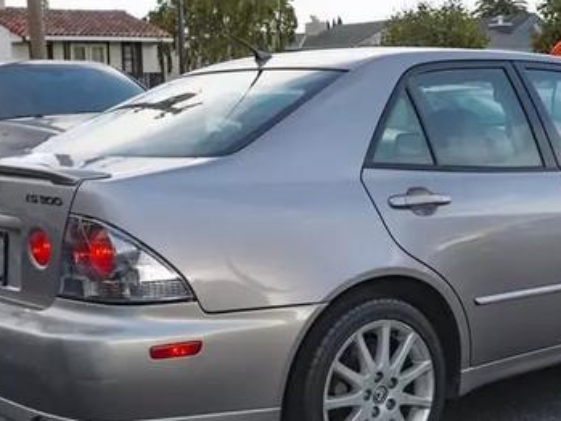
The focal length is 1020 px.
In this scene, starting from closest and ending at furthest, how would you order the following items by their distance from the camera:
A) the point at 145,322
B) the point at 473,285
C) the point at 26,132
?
the point at 145,322 < the point at 473,285 < the point at 26,132

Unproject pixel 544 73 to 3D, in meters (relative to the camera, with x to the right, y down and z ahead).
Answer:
(1.10, -0.58, 4.22)

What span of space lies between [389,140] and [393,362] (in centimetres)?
78

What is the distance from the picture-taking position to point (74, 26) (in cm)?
4987

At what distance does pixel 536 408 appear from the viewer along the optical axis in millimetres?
4188

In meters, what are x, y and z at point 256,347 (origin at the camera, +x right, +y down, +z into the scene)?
(-0.07, 0.42, 3.11)

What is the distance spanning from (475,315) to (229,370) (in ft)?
3.37

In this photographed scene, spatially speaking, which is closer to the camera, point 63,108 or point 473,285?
point 473,285

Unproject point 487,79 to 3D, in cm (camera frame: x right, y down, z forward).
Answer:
(82, -52, 402)

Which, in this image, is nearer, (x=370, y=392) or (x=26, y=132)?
(x=370, y=392)

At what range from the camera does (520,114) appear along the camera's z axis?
403 centimetres

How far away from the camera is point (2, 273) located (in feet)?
11.1

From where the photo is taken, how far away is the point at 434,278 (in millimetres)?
3504

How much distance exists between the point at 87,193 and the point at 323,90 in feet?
3.15

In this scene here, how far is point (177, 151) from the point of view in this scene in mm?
3513

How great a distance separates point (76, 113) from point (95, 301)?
4833 millimetres

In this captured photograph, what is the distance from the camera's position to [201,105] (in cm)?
392

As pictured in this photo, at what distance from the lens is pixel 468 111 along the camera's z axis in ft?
12.8

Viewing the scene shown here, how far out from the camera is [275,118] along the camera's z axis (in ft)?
11.5

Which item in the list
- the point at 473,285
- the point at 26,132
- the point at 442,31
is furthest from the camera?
the point at 442,31

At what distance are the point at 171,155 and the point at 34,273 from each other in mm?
612

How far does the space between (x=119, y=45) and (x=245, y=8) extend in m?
8.40

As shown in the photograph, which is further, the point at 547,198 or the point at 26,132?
the point at 26,132
